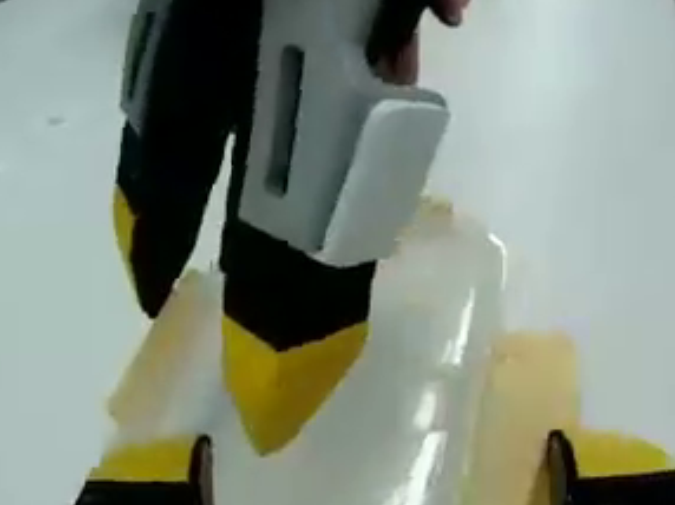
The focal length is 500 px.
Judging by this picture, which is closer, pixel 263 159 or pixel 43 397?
pixel 263 159

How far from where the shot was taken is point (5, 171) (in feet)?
1.173

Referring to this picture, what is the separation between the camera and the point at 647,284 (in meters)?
0.243

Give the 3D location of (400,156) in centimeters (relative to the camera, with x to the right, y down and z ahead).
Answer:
(1.0, -1.5, 8.0)

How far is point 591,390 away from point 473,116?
0.739 feet

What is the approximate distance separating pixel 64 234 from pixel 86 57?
299 mm

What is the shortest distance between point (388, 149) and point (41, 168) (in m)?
0.378

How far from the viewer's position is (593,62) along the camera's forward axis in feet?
1.345

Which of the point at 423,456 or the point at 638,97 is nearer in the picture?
the point at 423,456

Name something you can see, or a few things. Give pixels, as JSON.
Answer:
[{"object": "clear rectangular plastic food container", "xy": [400, 428]}]

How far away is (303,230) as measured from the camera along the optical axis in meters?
0.083

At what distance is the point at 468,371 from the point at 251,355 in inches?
5.77

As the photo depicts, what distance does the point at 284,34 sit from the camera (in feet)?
0.242

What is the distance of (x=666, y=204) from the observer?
0.923 ft

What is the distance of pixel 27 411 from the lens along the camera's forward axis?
0.219m

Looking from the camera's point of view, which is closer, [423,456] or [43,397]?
[423,456]

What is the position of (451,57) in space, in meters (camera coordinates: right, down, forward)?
(0.102, -0.175, 0.420)

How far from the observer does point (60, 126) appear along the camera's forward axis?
0.395 meters
